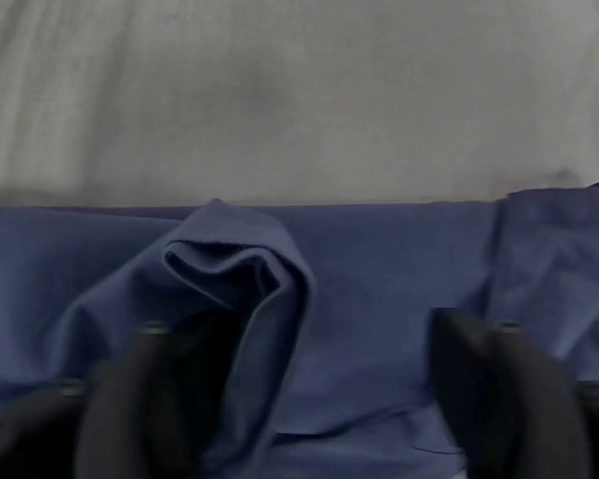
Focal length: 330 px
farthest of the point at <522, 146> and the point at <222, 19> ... point at <522, 146>
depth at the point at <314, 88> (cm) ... 14.3
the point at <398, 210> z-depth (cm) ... 14.9
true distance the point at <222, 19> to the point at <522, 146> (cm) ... 19.4
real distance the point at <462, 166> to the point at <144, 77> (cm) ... 16.5
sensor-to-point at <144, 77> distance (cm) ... 12.5
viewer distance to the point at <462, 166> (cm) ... 16.0
